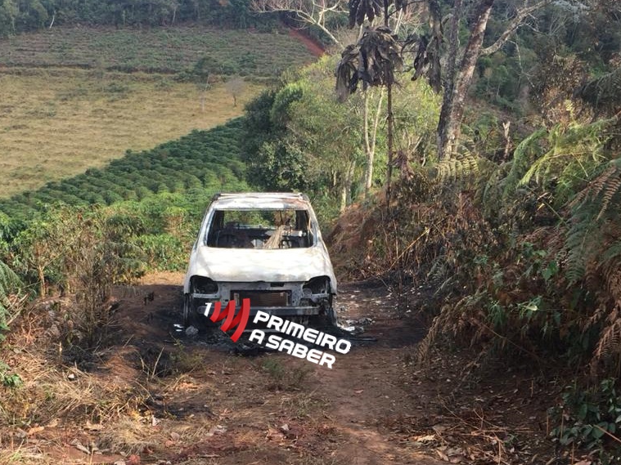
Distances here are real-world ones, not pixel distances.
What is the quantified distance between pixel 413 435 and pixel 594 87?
527 cm

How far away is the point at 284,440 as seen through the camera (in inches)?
184

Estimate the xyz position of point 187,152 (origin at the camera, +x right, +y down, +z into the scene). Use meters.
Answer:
(-10.81, -7.06, 60.36)

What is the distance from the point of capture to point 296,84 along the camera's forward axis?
3378cm

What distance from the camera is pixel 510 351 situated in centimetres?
544

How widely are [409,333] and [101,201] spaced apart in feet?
134

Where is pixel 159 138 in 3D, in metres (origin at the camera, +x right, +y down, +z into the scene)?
(-14.89, -9.30, 67.66)

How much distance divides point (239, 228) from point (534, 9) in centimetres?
1255

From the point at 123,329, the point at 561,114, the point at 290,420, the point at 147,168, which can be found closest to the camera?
the point at 290,420

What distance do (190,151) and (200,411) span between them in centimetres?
5694

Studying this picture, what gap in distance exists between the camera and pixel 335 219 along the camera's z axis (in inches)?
835

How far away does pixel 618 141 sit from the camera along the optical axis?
5.93 metres

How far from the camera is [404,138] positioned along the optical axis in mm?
24989

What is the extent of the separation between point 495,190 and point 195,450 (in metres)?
3.91

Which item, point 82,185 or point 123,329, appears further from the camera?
point 82,185

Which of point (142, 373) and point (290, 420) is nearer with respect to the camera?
point (290, 420)

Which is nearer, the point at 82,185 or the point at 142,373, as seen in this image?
the point at 142,373

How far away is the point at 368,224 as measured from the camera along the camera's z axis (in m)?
14.3

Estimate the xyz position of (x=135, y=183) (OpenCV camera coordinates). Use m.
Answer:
(-13.34, -3.74, 52.05)

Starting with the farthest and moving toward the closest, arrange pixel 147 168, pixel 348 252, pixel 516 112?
pixel 147 168
pixel 516 112
pixel 348 252

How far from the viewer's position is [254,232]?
932 cm

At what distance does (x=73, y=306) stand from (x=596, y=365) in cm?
457

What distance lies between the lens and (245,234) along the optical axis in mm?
9184
